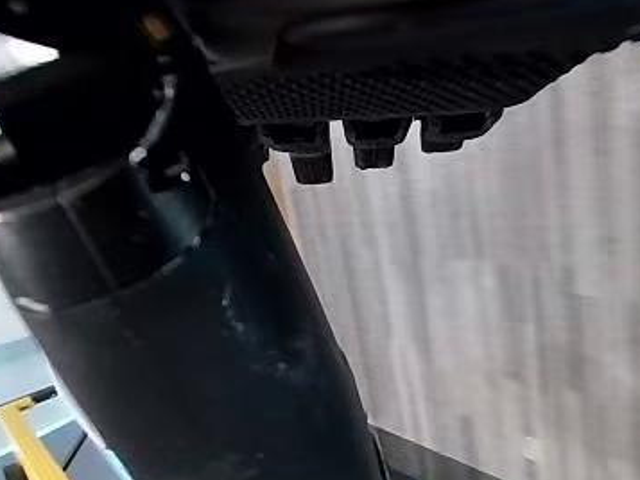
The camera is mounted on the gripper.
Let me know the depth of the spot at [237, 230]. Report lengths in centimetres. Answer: 7.0 centimetres
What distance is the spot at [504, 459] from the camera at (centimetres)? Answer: 88.0 centimetres
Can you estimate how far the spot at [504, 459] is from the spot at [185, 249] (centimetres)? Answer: 95.1 centimetres
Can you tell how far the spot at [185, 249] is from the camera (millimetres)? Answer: 65 millimetres
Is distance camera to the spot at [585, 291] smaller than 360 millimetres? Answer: no
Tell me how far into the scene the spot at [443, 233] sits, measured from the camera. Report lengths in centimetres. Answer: 88.6 centimetres
